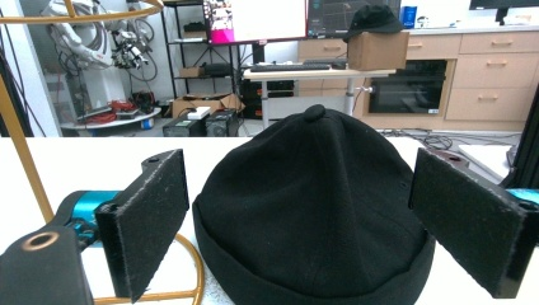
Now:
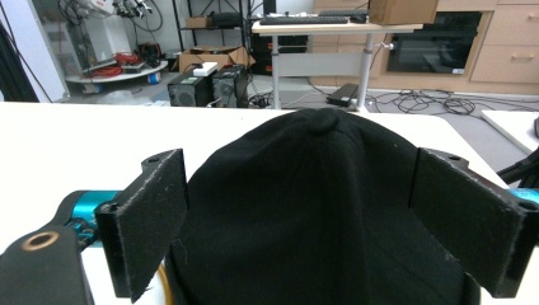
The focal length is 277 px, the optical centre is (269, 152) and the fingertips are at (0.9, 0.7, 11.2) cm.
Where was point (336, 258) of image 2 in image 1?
[329, 202]
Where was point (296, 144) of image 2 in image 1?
[296, 131]
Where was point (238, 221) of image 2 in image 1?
[253, 193]
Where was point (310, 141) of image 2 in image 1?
[306, 127]
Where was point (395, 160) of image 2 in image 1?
[368, 141]
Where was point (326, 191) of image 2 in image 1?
[319, 158]
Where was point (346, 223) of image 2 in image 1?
[335, 176]
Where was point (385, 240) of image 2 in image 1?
[365, 196]
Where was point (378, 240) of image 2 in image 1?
[360, 197]
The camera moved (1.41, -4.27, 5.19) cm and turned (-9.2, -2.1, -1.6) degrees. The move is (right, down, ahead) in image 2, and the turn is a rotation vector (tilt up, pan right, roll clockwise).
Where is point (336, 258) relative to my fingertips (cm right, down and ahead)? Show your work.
Match in image 1: (329, 202)
Lens distortion: small
Corrected for the turn = (329, 202) rotated by (9.2, 2.1, 1.6) degrees = (338, 159)
Parallax in y = 159 - 258 = -99 px
Pixels from centre = 159 - 152 = 7 px
Depth = (focal length * move down - pixels from centre * move ahead) / parallax = (277 * (-4.27) - 7 * 5.19) / (-99) = (-1182.79 - 36.33) / (-99) = -1219.12 / (-99) = 12.3 cm
Right of the camera = (x - centre x) * depth / focal length = (336 - 269) * 12.3 / 277 = 3.0 cm
Down from the camera = (y - centre y) * depth / focal length = (258 - 152) * 12.3 / 277 = 4.7 cm
From the fingertips = (right, down, depth) - fingertips = (3.0, 4.7, 12.3) - (0.9, 0.7, 11.2) = (2.1, 4.0, 1.1) cm
If I closed now, would that point be between the fingertips? no
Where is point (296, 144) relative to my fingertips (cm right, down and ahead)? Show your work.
Match in image 1: (296, 131)
Lens distortion: small
Corrected for the turn = (296, 131) rotated by (9.2, 2.1, 1.6) degrees = (308, 86)
Parallax in y = 86 - 144 = -58 px
Pixels from centre = 86 - 152 = -66 px
Depth = (focal length * move down - pixels from centre * move ahead) / parallax = (277 * (-4.27) - (-66) * 5.19) / (-58) = (-1182.79 - (-342.54)) / (-58) = -840.25 / (-58) = 14.5 cm
Right of the camera = (x - centre x) * depth / focal length = (296 - 269) * 14.5 / 277 = 1.4 cm
Down from the camera = (y - centre y) * depth / focal length = (144 - 152) * 14.5 / 277 = -0.4 cm
From the fingertips = (right, down, depth) - fingertips = (1.4, -0.4, 14.5) - (0.9, 0.7, 11.2) = (0.5, -1.1, 3.3) cm
If I closed now, would that point be between the fingertips? no
